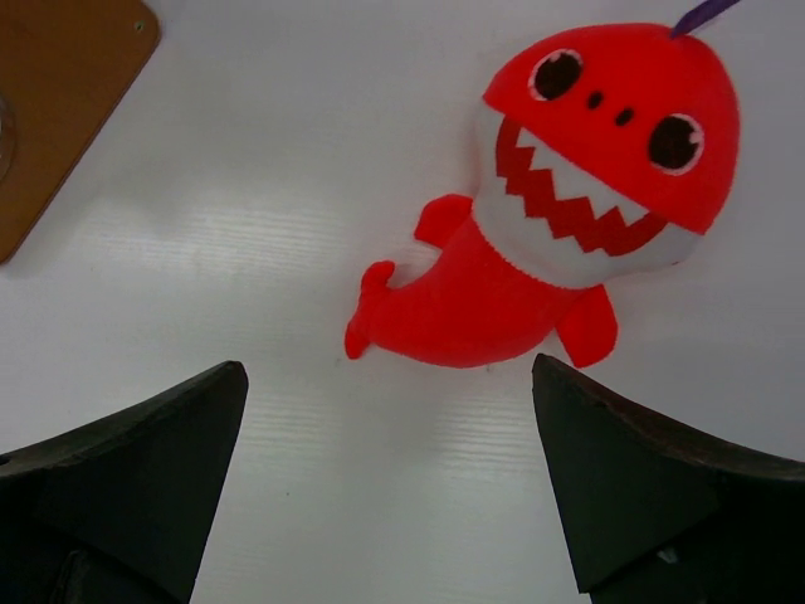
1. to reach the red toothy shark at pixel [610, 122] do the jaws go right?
yes
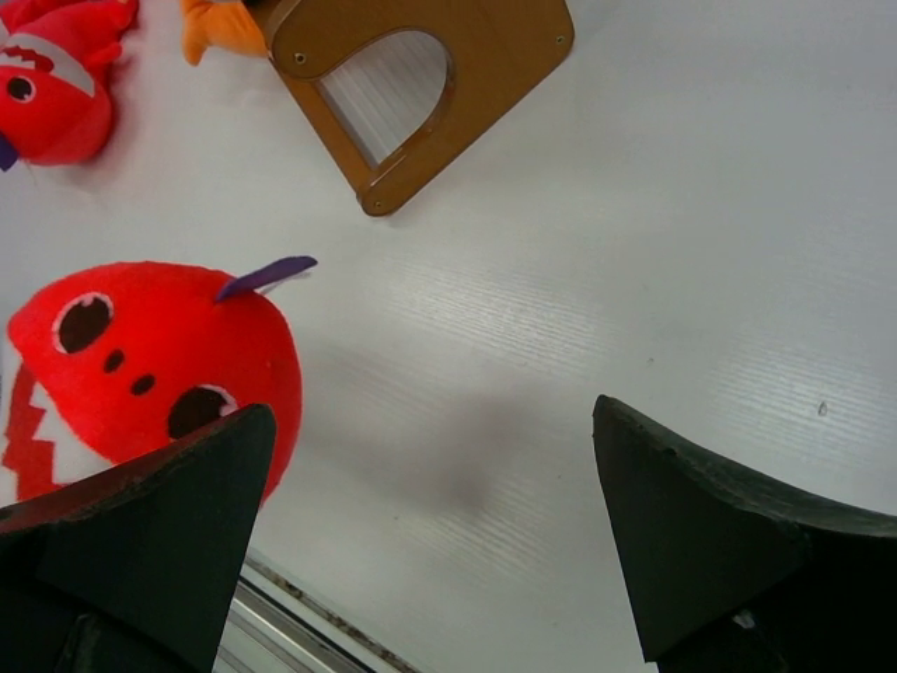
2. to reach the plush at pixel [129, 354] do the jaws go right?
no
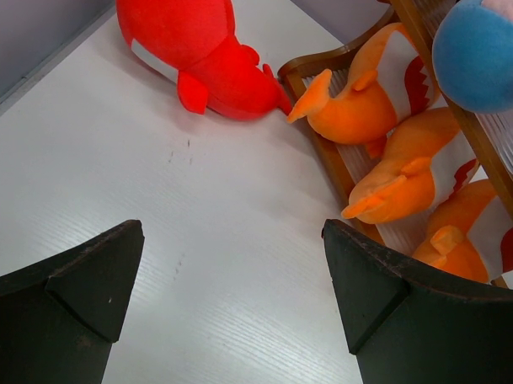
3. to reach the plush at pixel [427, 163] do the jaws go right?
yes
